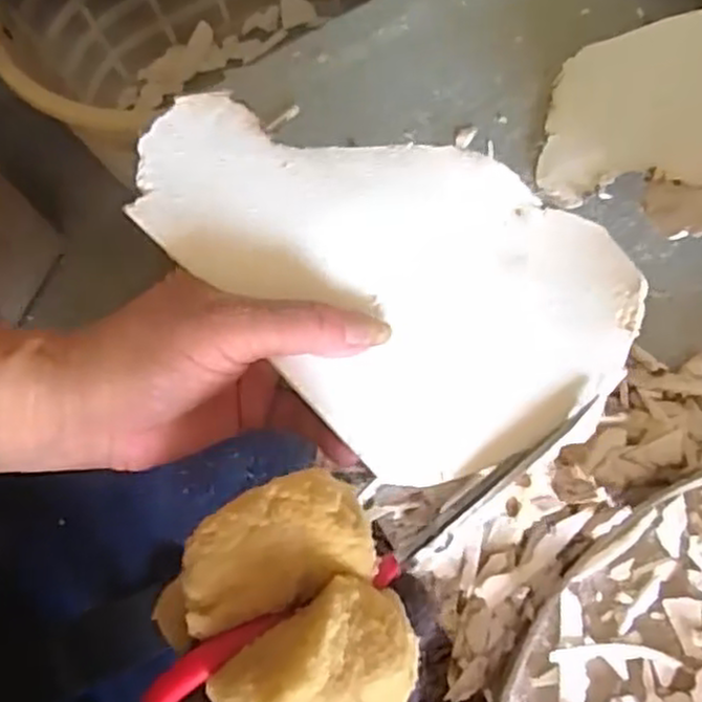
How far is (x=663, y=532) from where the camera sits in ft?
1.184

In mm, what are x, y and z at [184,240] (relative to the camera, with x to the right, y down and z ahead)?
(-64, -43, 297)

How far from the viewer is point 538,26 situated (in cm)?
48.9

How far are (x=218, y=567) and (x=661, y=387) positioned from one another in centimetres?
25.1

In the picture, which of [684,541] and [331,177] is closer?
[331,177]

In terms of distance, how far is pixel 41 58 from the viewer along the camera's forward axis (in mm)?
1088

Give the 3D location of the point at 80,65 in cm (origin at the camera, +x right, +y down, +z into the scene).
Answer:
(-40.7, -43.0, 114.0)

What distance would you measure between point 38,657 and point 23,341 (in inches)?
6.11

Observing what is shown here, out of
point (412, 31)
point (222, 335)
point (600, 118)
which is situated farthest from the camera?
point (412, 31)

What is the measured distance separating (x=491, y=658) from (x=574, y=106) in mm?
310

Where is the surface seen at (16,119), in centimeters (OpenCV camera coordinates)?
(-54.2, -37.6, 124.0)

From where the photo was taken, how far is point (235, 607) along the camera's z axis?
0.773ft

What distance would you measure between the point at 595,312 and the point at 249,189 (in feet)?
0.477

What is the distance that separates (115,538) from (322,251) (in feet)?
0.628

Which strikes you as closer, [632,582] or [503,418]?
[503,418]

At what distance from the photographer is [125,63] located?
3.918 feet

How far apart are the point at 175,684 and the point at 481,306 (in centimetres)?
16.6

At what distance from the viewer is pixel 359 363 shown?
288 mm

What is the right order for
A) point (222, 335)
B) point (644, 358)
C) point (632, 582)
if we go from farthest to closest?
point (644, 358) → point (632, 582) → point (222, 335)

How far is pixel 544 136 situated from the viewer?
0.454 meters

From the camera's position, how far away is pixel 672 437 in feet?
1.201

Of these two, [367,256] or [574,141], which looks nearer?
[367,256]

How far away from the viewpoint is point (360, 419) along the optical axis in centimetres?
28.8
